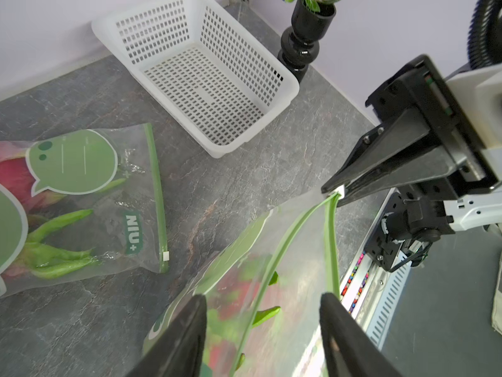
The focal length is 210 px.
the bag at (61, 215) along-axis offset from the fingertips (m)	0.188
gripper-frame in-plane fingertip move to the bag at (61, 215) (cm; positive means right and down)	(-28.2, 8.2)
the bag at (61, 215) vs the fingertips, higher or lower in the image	higher
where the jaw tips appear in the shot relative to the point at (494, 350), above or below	above
